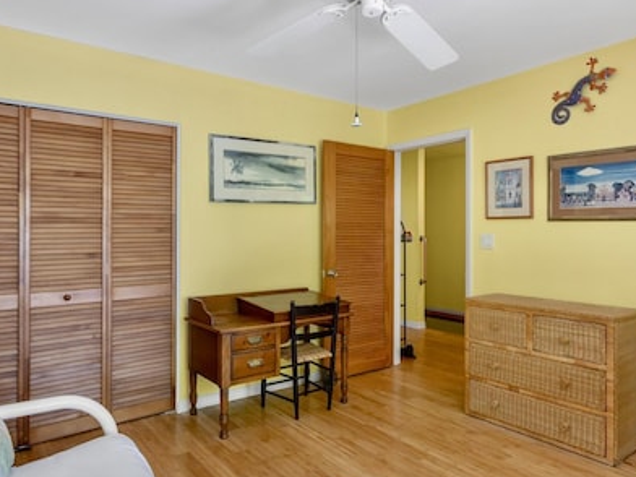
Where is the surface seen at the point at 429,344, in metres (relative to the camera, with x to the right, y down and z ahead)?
(1.28, 1.23, 5.26)

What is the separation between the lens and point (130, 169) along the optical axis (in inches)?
125

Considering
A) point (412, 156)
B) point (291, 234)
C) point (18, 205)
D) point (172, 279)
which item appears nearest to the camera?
point (18, 205)

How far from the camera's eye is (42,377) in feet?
9.37

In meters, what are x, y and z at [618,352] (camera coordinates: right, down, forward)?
(1.69, 0.65, 2.56)

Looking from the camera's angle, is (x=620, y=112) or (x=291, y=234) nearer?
(x=620, y=112)

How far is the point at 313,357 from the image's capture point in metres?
3.31

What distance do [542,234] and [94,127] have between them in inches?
125

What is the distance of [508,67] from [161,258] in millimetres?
2863

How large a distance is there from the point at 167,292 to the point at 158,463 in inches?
45.2

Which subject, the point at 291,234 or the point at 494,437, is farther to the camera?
the point at 291,234

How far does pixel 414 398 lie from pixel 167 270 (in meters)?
2.13

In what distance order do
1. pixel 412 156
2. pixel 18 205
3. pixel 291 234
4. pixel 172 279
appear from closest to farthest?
pixel 18 205 < pixel 172 279 < pixel 291 234 < pixel 412 156

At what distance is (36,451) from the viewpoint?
2751mm

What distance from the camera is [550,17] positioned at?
2.54 metres

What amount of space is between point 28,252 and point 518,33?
3238mm

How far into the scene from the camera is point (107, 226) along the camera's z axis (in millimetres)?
3064

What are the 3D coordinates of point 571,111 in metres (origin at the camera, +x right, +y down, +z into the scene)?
(1.74, -0.87, 3.13)

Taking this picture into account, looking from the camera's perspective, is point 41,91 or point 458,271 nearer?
point 41,91

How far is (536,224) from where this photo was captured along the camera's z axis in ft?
11.0

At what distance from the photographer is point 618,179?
2902mm

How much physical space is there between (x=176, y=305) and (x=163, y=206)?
721 mm

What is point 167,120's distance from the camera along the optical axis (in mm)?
3307
